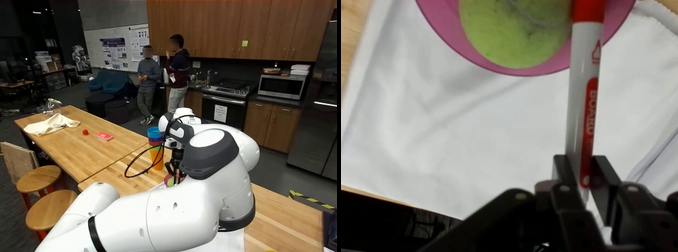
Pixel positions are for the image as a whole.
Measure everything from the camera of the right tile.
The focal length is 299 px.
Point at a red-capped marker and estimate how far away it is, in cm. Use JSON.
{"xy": [584, 79], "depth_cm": 15.1}
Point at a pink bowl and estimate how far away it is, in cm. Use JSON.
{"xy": [442, 18], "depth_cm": 16.9}
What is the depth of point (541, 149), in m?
0.298
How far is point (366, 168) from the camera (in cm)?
31.0
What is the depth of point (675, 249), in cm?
8.6
